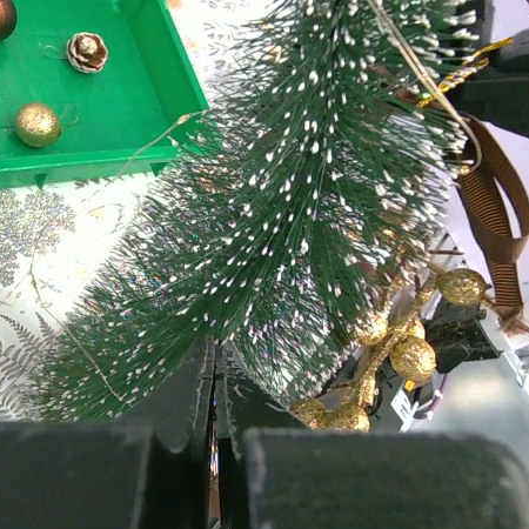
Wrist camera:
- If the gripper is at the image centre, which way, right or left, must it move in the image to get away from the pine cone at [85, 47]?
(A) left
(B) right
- B
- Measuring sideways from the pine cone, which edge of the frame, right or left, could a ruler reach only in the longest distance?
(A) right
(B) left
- A
